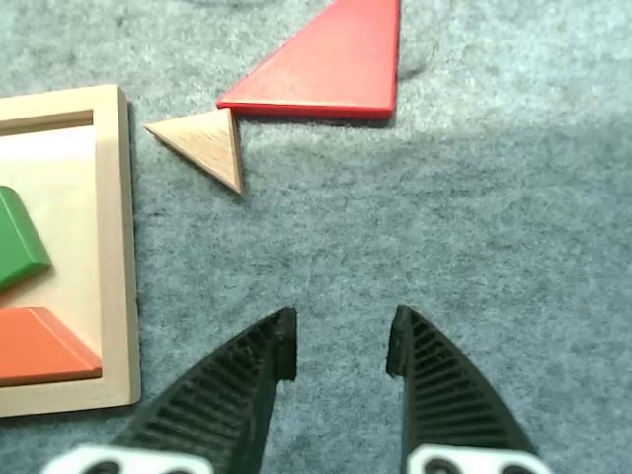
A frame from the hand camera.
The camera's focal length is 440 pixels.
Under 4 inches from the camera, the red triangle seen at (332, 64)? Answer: Nope.
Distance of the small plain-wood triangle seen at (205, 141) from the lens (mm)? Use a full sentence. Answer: The distance between the lens and the small plain-wood triangle seen at (205, 141) is 168 millimeters.
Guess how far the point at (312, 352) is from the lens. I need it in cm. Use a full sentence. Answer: The estimated depth of the point at (312, 352) from the camera is 16.4 centimeters.
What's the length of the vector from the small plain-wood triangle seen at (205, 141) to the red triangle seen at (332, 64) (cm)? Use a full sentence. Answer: The distance of the small plain-wood triangle seen at (205, 141) from the red triangle seen at (332, 64) is about 5.7 centimeters.
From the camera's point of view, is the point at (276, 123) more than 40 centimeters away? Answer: Nope.
